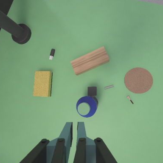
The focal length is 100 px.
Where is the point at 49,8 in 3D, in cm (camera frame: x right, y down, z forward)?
(-14.6, -33.0, 46.4)

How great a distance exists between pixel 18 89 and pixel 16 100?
0.050 metres

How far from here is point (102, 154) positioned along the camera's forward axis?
0.243 feet

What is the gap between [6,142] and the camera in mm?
440

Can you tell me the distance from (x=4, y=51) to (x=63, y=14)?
0.324 meters

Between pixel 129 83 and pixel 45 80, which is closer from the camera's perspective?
pixel 129 83

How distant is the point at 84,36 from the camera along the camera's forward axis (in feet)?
1.355

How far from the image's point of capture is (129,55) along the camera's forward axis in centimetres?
36.8

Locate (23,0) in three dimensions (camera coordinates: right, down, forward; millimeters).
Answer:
(-282, -394, 500)

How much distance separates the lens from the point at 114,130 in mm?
354

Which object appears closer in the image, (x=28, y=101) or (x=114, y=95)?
(x=114, y=95)

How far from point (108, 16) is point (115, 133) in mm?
436

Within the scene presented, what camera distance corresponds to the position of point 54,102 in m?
0.412

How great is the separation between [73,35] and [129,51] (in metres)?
0.228

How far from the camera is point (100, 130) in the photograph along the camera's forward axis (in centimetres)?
36.4

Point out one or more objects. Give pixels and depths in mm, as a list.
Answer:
- sponge [43, 83]: 402 mm
- cube [92, 91]: 354 mm
- bottle [86, 107]: 252 mm
- plug [52, 54]: 422 mm
- coaster [138, 80]: 350 mm
- bolt [128, 97]: 346 mm

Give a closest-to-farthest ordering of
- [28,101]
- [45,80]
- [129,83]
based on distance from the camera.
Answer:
[129,83] → [45,80] → [28,101]

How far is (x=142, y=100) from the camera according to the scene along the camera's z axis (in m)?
0.344
